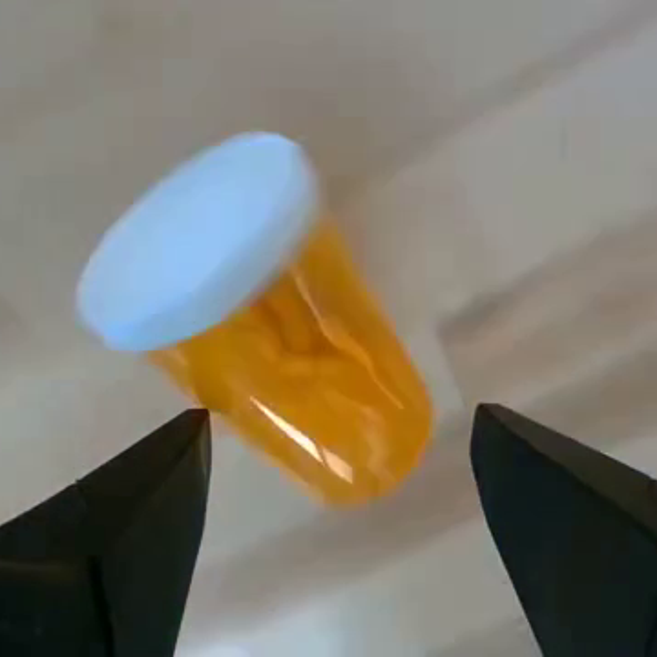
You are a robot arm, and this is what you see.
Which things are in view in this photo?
An orange see-through bottle with a white lid, two dark gripper fingers and a pale wood-look surface are in view.

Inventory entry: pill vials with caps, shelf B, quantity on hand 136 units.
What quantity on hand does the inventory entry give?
The entry gives a quantity on hand of 136 units.

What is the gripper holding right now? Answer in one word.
Nothing

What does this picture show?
A translucent orange container with a pale lid lies on a light wood-grain surface, with the gripper's dark fingers open near it.

